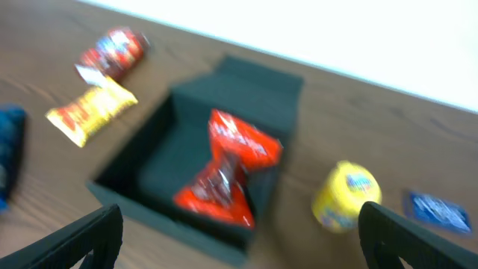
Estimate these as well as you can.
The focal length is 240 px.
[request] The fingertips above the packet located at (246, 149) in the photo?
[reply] No.
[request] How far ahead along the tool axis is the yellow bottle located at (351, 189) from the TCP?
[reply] 15.6 cm.
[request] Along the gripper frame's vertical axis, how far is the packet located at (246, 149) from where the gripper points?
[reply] Down: 9.0 cm.
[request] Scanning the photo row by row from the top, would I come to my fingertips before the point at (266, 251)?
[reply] Yes.
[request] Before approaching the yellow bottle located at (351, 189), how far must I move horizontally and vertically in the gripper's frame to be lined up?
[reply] Right: 13.2 cm / down: 10.4 cm.
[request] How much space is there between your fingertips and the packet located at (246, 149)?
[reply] 24.3 cm.
